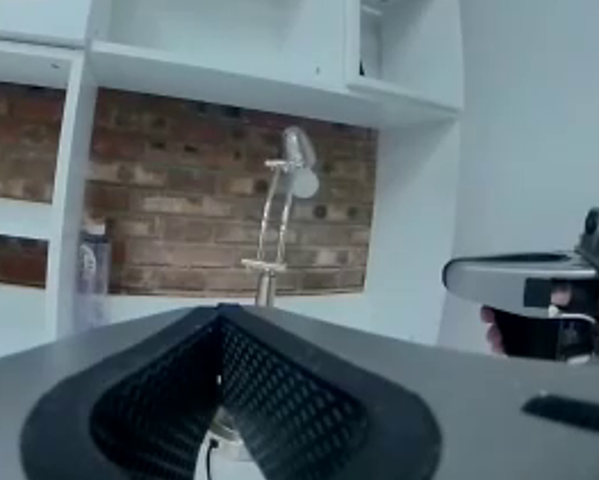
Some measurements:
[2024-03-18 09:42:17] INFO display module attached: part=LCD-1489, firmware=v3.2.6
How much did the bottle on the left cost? The photo can't tell me that.
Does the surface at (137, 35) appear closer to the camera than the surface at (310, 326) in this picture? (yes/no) No
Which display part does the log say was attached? LCD-1489
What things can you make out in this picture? I can see white shelving, a brick-patterned back wall, a lamp-like object on a stand, a bottle, dark gripper parts and some fingers holding a device at the right.
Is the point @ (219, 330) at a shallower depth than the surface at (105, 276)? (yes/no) Yes
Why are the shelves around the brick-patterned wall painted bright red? They aren't red; the shelves are white.
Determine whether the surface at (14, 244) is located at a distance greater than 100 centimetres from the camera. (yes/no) No
